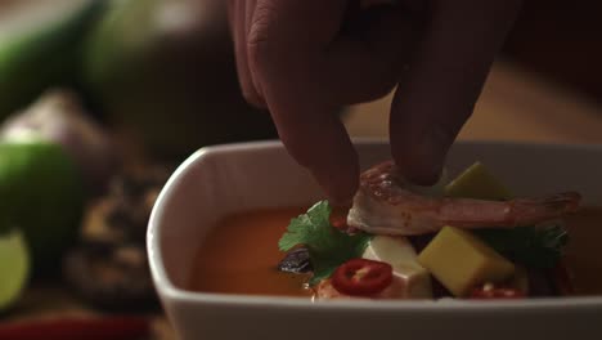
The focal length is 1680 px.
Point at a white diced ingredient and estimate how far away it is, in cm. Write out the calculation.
Position in the image: (401, 265)
Edges: (376, 236), (428, 298)
Size in the image = √((428 − 376)² + (298 − 236)²) = 81 px
Physical size ≈ 2.8 cm
Depth = focal length × physical size / size in the image = 1680 × 2.8 / 81 = 58.1 cm
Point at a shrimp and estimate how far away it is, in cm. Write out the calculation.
Position in the image: (437, 213)
Edges: (353, 205), (574, 210)
Size in the image = √((574 − 353)² + (210 − 205)²) = 221 px
Physical size ≈ 7.9 cm
Depth = focal length × physical size / size in the image = 1680 × 7.9 / 221 = 60.1 cm
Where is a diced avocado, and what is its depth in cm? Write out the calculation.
Position in the image: (463, 262)
Edges: (423, 250), (511, 274)
Size in the image = √((511 − 423)² + (274 − 250)²) = 91 px
Physical size ≈ 3.1 cm
Depth = focal length × physical size / size in the image = 1680 × 3.1 / 91 = 57.2 cm
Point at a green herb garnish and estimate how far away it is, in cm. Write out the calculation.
Position in the image: (323, 241)
Edges: (288, 224), (360, 256)
Size in the image = √((360 − 288)² + (256 − 224)²) = 79 px
Physical size ≈ 2.9 cm
Depth = focal length × physical size / size in the image = 1680 × 2.9 / 79 = 61.7 cm
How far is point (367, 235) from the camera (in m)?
0.605
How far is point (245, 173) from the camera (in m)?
0.681
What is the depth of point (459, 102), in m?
0.589
